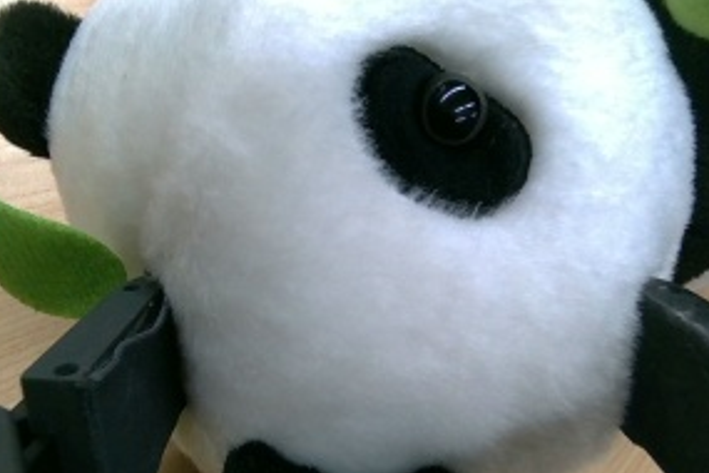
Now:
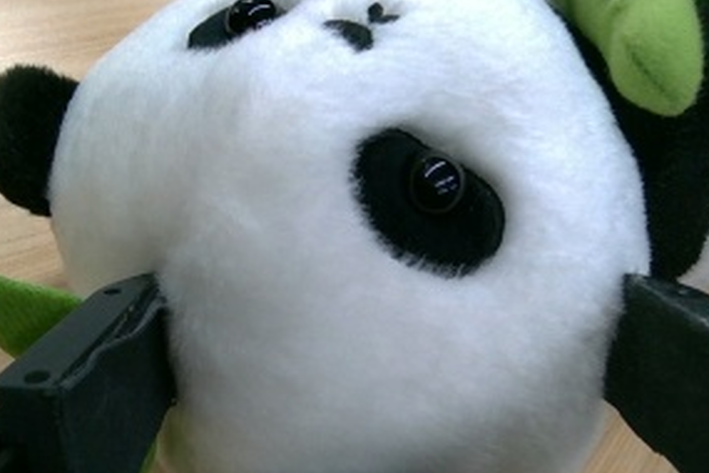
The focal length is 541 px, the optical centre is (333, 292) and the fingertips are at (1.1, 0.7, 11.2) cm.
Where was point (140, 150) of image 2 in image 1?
[130, 73]
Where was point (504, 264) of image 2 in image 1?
[528, 203]
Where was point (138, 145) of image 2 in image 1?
[128, 68]
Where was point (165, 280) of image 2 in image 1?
[151, 215]
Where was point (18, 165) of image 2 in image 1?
[16, 101]
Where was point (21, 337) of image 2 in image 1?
[23, 273]
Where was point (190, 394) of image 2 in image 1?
[184, 348]
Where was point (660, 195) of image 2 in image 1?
out of view
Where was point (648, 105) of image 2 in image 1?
[708, 33]
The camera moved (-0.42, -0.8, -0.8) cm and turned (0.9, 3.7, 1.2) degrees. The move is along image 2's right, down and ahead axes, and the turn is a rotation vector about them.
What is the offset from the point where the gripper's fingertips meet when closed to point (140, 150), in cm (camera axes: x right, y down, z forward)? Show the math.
In image 1: (130, 73)
Lens distortion: small
Corrected for the turn = (130, 73) rotated by (-0.9, -3.7, -1.2) degrees = (86, 82)
Parallax in y = 82 - 150 = -68 px
Pixels from centre = 82 - 292 = -210 px
Depth = (focal length · move down - pixels from centre · move ahead) / parallax = (541 · (-0.8) - (-210) · (-0.8)) / (-68) = (-432.8 - 168) / (-68) = -600.8 / (-68) = 8.8 cm
Right of the camera = (x - centre x) · depth / focal length = (140 - 333) · 8.8 / 541 = -3.1 cm
Down from the camera = (y - centre y) · depth / focal length = (150 - 292) · 8.8 / 541 = -2.3 cm
From the fingertips = (right, down, depth) - fingertips = (-3.1, -2.3, 8.8) - (1.1, 0.7, 11.2) = (-4.2, -3.0, -2.4) cm
Between the fingers? no
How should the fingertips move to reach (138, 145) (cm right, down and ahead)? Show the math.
In image 1: (128, 68)
Lens distortion: small
Corrected for the turn = (128, 68) rotated by (-0.9, -3.7, -1.2) degrees = (84, 77)
Parallax in y = 77 - 145 = -68 px
Pixels from centre = 77 - 292 = -215 px
Depth = (focal length · move down - pixels from centre · move ahead) / parallax = (541 · (-0.8) - (-215) · (-0.8)) / (-68) = (-432.8 - 172) / (-68) = -604.8 / (-68) = 8.9 cm
Right of the camera = (x - centre x) · depth / focal length = (138 - 333) · 8.9 / 541 = -3.2 cm
Down from the camera = (y - centre y) · depth / focal length = (145 - 292) · 8.9 / 541 = -2.4 cm
From the fingertips = (right, down, depth) - fingertips = (-3.2, -2.4, 8.9) - (1.1, 0.7, 11.2) = (-4.3, -3.1, -2.3) cm
Between the fingers? no
